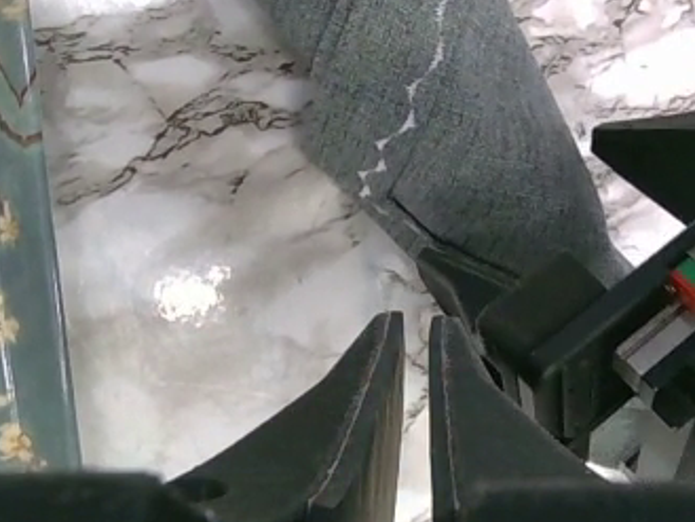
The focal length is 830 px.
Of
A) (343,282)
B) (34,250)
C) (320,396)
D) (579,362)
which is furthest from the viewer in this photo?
(343,282)

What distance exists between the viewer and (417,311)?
0.285 m

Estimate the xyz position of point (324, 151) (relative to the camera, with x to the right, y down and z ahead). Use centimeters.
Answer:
(-0.6, -3.3, 24.7)

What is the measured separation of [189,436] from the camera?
0.256 metres

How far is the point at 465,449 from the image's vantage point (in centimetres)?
8.7

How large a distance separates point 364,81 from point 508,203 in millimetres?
58

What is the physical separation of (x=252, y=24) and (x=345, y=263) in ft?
0.259

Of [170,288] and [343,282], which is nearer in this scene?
[170,288]

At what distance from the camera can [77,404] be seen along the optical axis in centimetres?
23.9

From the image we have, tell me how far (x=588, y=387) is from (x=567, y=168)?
110 mm

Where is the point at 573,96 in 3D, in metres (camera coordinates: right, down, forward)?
(0.084, -0.061, 0.296)

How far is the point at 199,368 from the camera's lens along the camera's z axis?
253 millimetres

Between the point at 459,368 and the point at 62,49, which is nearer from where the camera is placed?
the point at 459,368

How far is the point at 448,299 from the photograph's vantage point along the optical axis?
234 mm

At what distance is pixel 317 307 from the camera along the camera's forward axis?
0.267 meters

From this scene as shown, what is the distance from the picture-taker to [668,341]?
148 mm

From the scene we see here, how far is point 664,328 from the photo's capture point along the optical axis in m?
0.150

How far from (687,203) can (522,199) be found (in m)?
0.051

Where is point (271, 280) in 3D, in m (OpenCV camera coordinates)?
(-0.022, 0.006, 0.257)

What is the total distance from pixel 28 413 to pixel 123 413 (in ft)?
0.088

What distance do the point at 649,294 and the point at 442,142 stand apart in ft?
0.308

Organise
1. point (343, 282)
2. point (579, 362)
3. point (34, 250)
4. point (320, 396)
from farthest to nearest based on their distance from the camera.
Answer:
1. point (343, 282)
2. point (34, 250)
3. point (579, 362)
4. point (320, 396)
